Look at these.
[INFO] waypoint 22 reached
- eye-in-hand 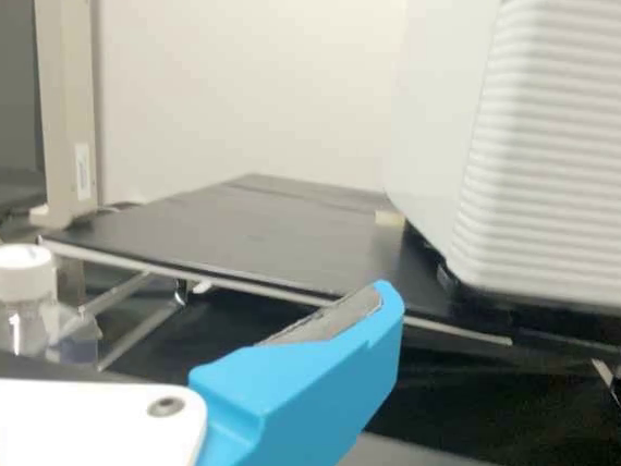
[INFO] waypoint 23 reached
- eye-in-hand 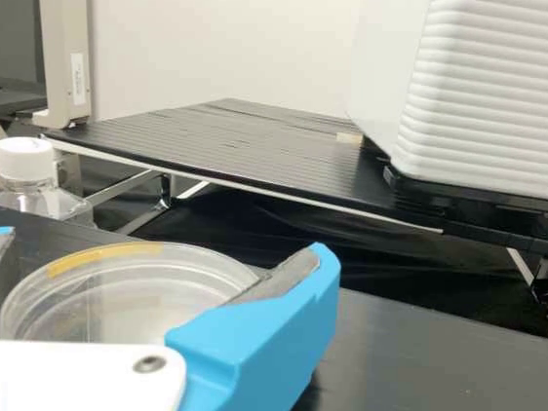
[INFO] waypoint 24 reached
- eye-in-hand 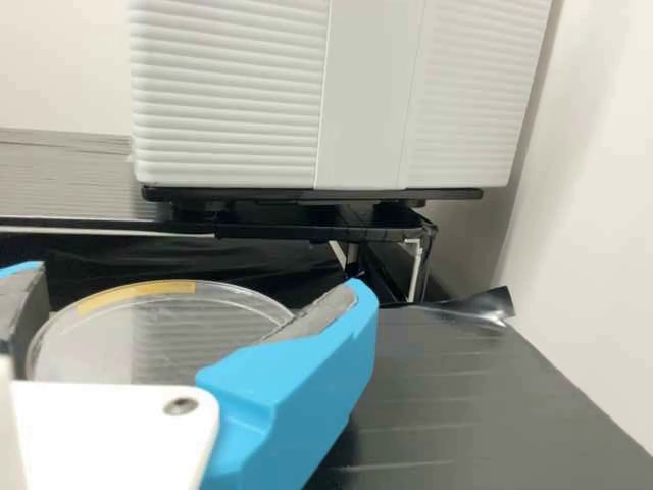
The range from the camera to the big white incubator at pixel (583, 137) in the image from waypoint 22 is 25.9cm.
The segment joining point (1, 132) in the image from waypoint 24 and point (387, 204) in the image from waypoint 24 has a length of 74.2cm.
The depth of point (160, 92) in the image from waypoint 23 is 115.9cm.
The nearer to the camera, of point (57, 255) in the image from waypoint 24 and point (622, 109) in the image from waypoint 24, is point (622, 109) in the image from waypoint 24.
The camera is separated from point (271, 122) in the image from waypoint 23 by 74.5cm.
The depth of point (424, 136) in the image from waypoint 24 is 35.9cm.
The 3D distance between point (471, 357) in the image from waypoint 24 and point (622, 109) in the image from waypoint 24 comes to 24.8cm.
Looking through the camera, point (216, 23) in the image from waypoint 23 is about 106.0cm away.
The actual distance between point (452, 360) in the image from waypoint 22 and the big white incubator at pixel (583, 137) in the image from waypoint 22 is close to 44.0cm.
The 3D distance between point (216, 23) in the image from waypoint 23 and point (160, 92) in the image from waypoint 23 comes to 23.3cm.
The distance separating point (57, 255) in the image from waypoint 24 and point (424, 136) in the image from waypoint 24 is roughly 61.5cm.
